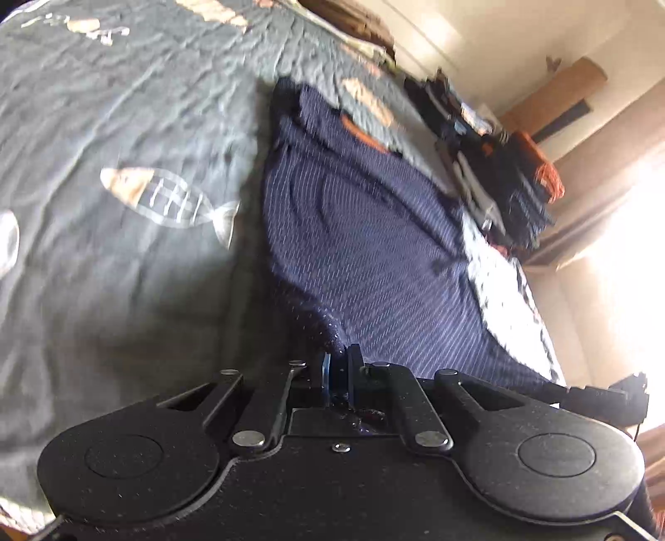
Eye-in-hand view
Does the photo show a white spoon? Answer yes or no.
No
Which is nearest the camera out of the navy dotted garment at column 374, row 250 and the surface at column 288, row 495?
The surface at column 288, row 495
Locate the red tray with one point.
This image doesn't seem to have a red tray in it.
How much distance separates the camera from the surface at column 262, row 395?
About 3 inches
In terms of distance to the camera, which is greater: the surface at column 502, row 417 or the surface at column 202, row 335?
The surface at column 202, row 335
